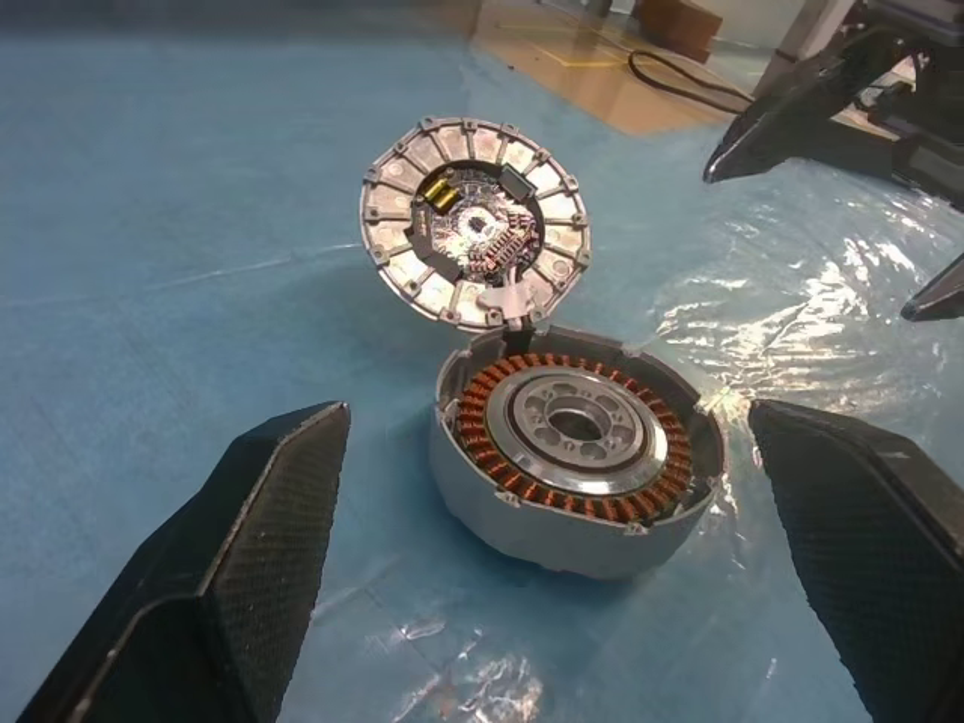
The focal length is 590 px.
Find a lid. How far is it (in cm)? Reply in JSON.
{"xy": [473, 217], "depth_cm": 23.6}
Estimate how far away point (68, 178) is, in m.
0.277
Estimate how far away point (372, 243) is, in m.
0.217
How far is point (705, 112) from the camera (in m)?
0.708
